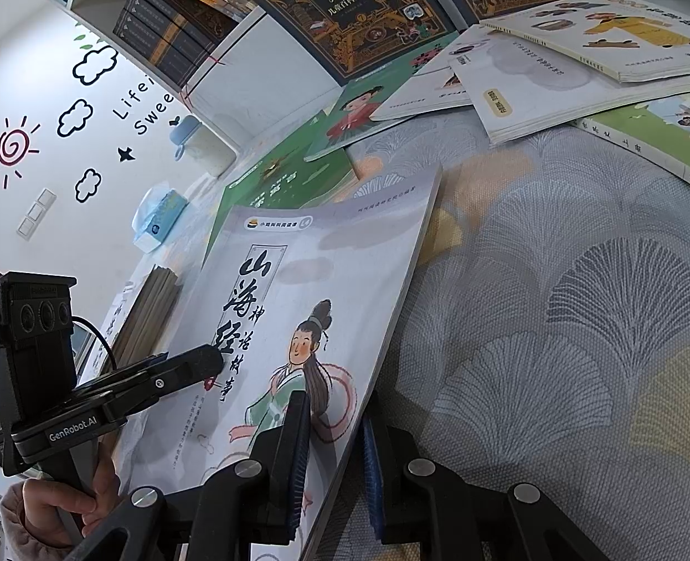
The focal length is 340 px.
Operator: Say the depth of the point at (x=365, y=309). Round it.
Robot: The camera is 0.14 m from the point at (x=365, y=309).
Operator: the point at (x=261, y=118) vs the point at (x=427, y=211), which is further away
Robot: the point at (x=261, y=118)
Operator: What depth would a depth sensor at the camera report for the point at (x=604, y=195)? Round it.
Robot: 0.10 m, roughly.
